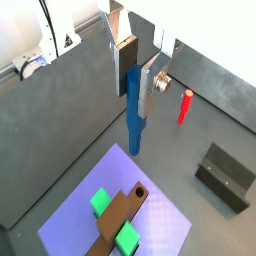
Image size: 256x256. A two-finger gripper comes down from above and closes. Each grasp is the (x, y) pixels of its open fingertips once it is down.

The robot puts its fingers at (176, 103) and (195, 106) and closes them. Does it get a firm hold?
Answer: Yes

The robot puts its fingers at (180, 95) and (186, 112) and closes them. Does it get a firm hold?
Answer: Yes

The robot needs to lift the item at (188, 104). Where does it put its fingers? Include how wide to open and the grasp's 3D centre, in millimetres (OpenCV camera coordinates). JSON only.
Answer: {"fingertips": [[179, 100], [193, 106]], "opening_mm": 44, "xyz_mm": [186, -59, 475]}

